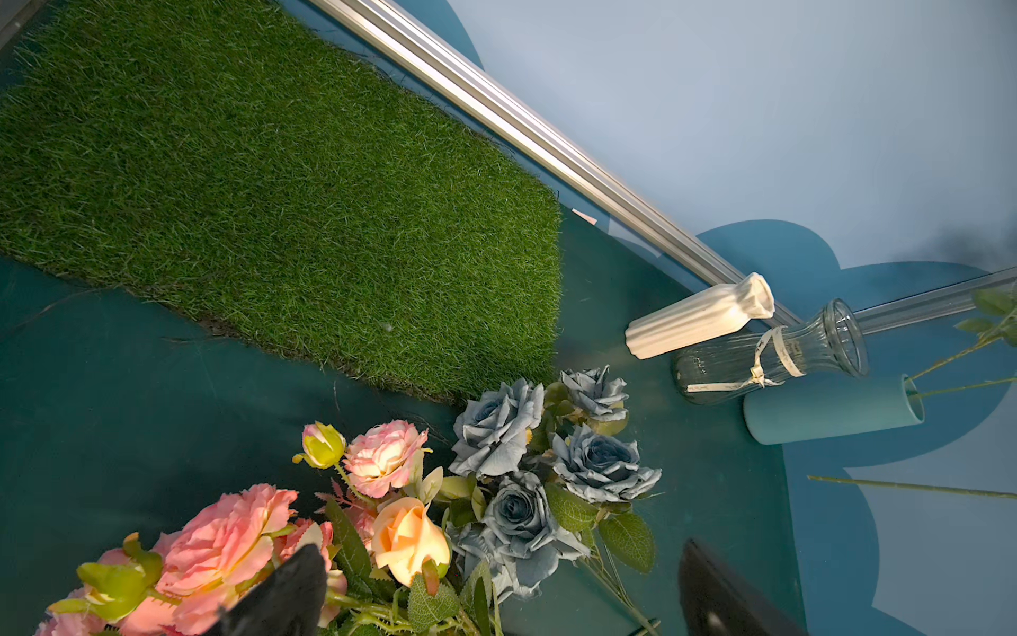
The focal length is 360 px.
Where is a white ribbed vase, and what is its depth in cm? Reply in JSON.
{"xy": [715, 312], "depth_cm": 42.6}
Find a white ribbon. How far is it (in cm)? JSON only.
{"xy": [775, 334], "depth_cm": 47.2}
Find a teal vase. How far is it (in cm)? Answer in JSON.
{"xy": [828, 407], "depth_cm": 55.9}
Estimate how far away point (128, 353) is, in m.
0.25
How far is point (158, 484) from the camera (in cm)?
24.2
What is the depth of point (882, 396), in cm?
51.0
